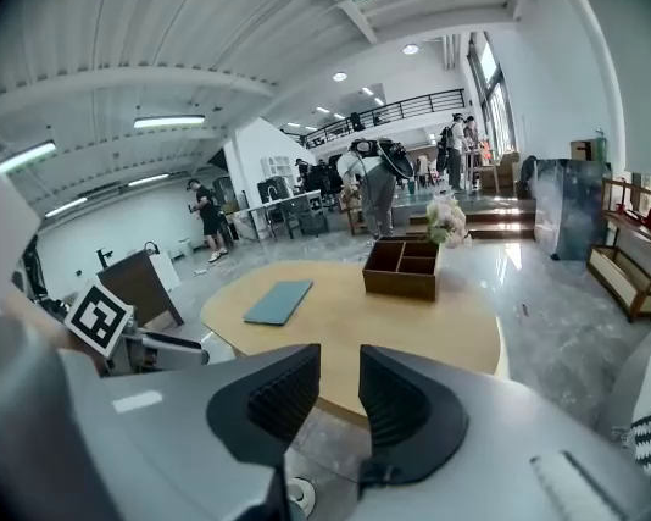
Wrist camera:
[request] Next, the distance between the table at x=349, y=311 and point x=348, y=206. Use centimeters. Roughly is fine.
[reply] My estimate is 231 centimeters.
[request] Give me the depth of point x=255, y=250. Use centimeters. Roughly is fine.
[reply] 343 centimeters from the camera.
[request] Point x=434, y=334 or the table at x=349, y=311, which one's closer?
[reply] Point x=434, y=334 is closer.
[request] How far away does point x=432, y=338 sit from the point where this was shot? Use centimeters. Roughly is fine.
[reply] I'd say 31 centimeters.
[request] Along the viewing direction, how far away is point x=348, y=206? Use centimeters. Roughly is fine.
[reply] The camera is 256 centimeters from point x=348, y=206.
